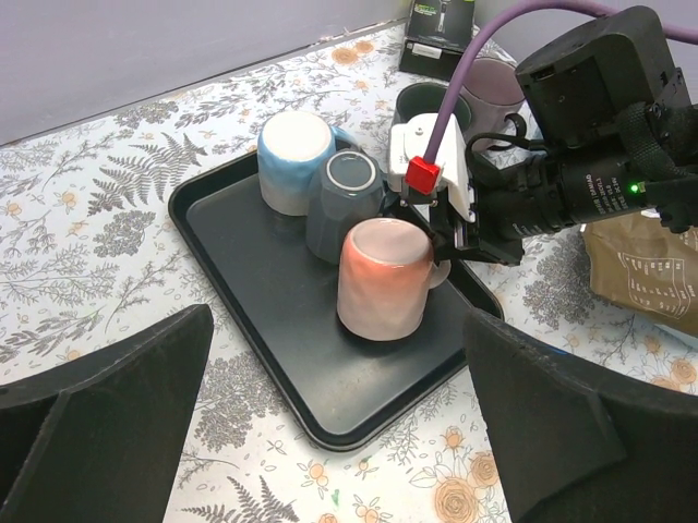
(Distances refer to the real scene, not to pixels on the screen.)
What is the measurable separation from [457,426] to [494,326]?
32.7cm

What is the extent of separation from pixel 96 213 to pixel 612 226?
0.58m

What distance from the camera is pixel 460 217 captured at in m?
0.31

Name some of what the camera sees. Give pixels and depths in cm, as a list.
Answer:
- grey mug (340, 202): 39.7 cm

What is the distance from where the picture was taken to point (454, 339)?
45.2cm

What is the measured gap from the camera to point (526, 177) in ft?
0.99

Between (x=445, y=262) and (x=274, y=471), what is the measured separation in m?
0.25

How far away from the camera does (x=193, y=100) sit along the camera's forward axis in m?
0.58

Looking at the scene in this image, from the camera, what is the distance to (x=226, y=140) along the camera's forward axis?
1.816 feet

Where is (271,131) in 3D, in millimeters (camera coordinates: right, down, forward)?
(-73, -141, 448)

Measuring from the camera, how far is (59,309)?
16.87 inches

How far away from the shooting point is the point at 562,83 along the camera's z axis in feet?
0.80

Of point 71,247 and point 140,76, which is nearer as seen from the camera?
point 71,247

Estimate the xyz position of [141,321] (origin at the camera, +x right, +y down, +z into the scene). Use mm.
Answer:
(-202, 57, 431)

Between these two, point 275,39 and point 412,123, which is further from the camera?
point 275,39

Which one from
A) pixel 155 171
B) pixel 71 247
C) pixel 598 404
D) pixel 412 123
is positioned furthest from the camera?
pixel 155 171

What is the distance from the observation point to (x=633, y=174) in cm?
25.1

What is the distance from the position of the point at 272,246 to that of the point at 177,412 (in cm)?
37.2
